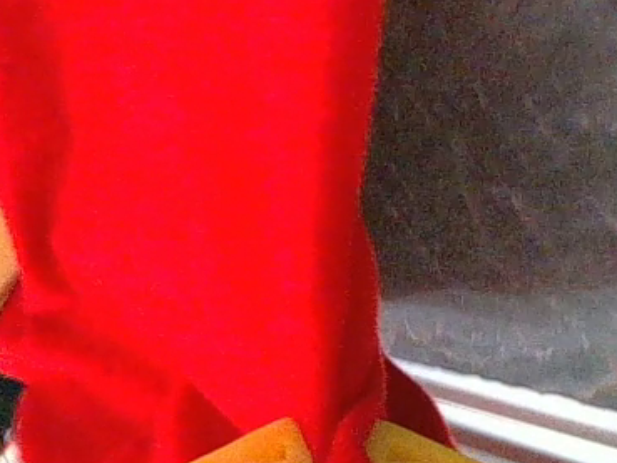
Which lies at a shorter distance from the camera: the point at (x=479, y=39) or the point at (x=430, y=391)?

the point at (x=479, y=39)

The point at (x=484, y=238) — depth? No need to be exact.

18 centimetres

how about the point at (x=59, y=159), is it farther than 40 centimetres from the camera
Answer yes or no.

no

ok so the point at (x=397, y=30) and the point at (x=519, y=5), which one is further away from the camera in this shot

the point at (x=397, y=30)

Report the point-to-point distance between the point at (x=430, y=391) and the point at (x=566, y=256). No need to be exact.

8 centimetres

